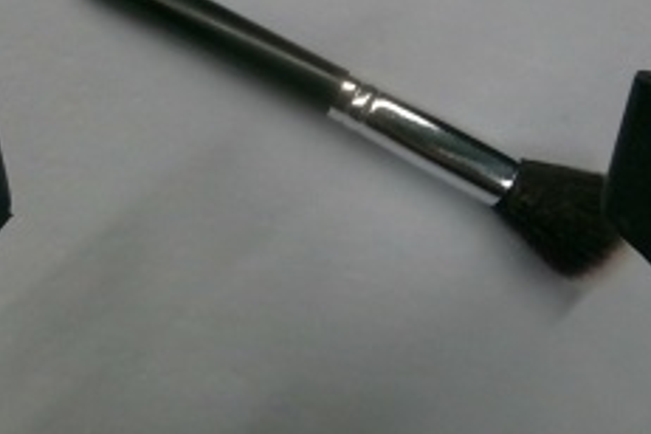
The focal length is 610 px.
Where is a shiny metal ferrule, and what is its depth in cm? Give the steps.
Location: (393, 125)
Edges: (338, 95), (507, 185)
Size in pixels = √((507 − 338)² + (185 − 95)²) = 191 px
Real size ≈ 4.5 cm
Distance = focal length × real size / size in pixels = 610 × 4.5 / 191 = 14.4 cm
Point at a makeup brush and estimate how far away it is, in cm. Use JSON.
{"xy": [542, 195], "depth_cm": 14.4}
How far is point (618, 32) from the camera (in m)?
0.164
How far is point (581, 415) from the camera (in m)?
0.145
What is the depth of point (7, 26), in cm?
15.5
